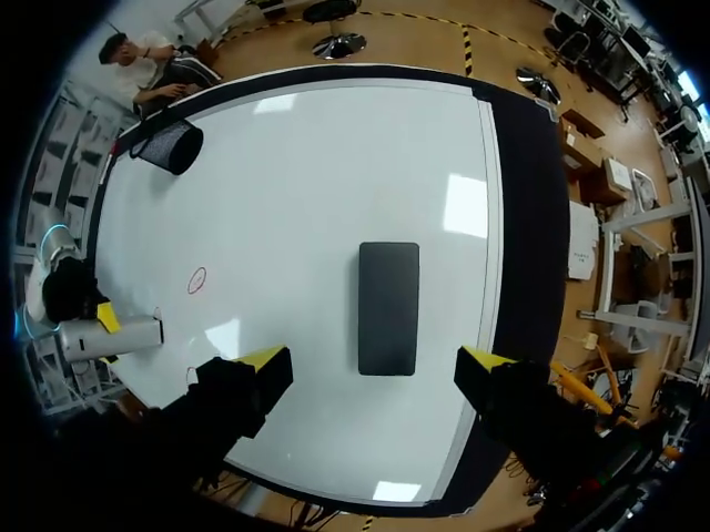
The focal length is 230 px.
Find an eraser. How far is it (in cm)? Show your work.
Location: (388, 293)
Edges: (387, 375), (389, 242)
Size in the image = √((389 − 387)² + (375 − 242)²) = 133 px
Actual size ≈ 10.9 cm
Depth = focal length × actual size / size in the image = 230 × 10.9 / 133 = 18.8 cm
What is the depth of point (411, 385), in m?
0.210
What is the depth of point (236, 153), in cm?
24.0
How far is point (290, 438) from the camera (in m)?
0.223
